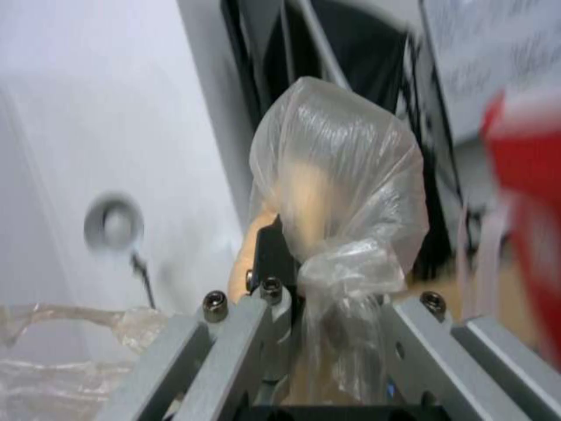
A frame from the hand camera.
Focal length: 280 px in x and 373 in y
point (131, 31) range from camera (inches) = 35.1
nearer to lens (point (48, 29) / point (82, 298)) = point (48, 29)
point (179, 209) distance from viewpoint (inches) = 37.0
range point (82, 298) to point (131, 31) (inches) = 33.4
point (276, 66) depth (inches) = 38.9
